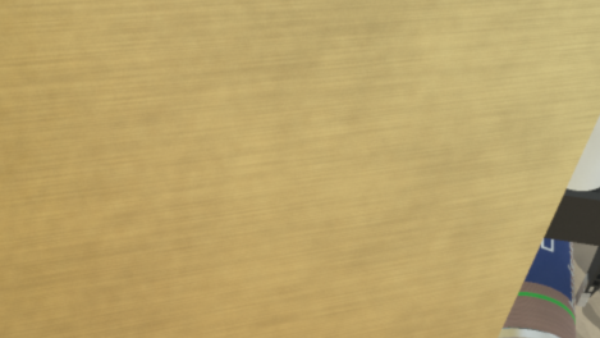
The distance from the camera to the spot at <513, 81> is 378 mm.
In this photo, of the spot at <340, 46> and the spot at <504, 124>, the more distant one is the spot at <504, 124>.
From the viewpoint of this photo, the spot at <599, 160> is 537 mm away.
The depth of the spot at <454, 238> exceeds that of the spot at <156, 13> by 142 mm.
